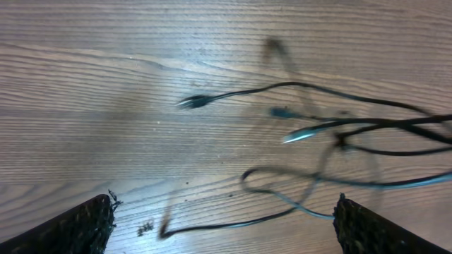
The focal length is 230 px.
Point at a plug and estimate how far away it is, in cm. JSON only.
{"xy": [195, 101], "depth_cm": 31.4}
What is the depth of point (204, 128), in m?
0.323
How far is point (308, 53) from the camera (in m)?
0.351
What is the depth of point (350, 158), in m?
0.409
